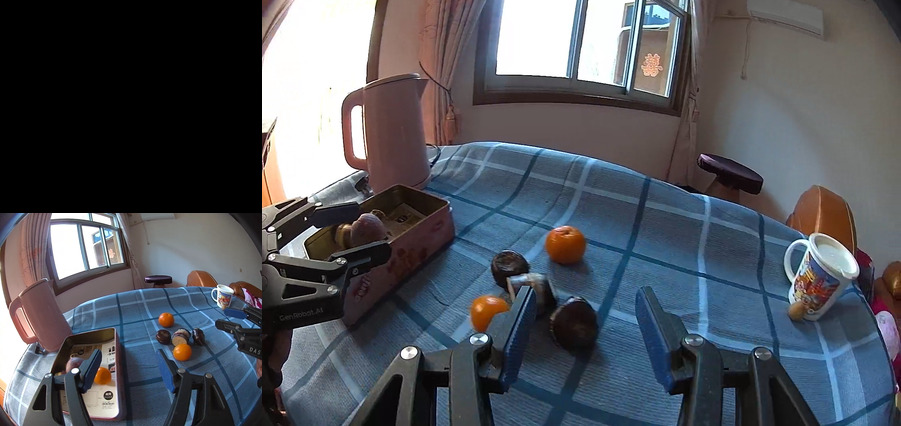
nearest pick (the counter near (139, 304), the orange near (102, 376)): the orange
direct distance the orange near (102, 376)–the spot at pixel (93, 344): 13.1 cm
the purple fruit near (73, 363) observed depth: 15.9 cm
the spot at pixel (167, 267) camera distance: 201.8 cm
camera-to-spot at pixel (137, 368) distance: 19.1 cm
deeper of the spot at pixel (110, 276) and the spot at pixel (114, 376): the spot at pixel (110, 276)
depth reading for the spot at pixel (88, 263): 117.9 cm
depth at the spot at pixel (76, 337): 25.1 cm
